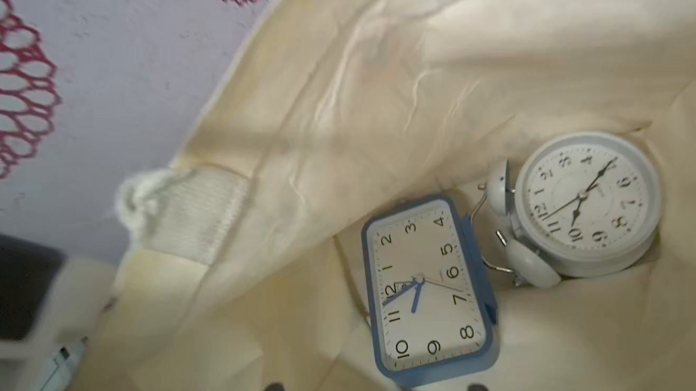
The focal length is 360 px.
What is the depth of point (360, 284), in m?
0.364
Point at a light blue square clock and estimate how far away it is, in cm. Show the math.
Location: (428, 282)
Endpoints: (369, 304), (486, 276)
Size in pixels = sqrt((486 - 369)^2 + (304 - 276)^2) = 120 px
True size ≈ 10.6 cm
Distance from the camera = focal length * true size / size in pixels = 360 * 10.6 / 120 = 31.8 cm
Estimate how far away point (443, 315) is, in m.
0.299
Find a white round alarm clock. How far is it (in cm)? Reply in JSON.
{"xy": [583, 210], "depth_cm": 29.2}
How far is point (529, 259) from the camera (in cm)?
30.5
